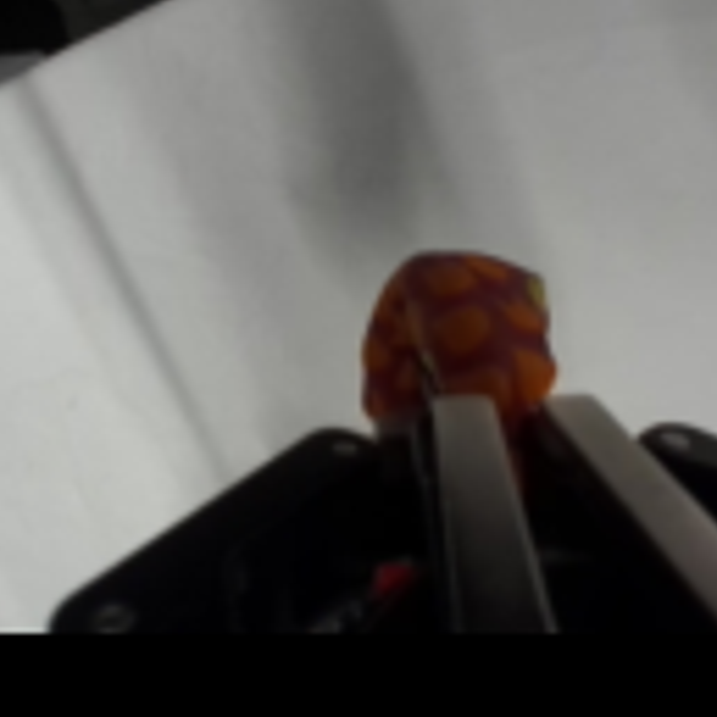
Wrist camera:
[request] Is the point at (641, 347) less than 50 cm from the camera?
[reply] Yes
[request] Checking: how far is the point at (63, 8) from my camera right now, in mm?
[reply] 1068 mm
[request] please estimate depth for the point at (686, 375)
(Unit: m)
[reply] 0.291 m
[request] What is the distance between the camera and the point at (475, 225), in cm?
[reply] 27.0 cm
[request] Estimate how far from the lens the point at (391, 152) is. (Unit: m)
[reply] 0.260 m
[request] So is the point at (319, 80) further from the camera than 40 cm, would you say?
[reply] No
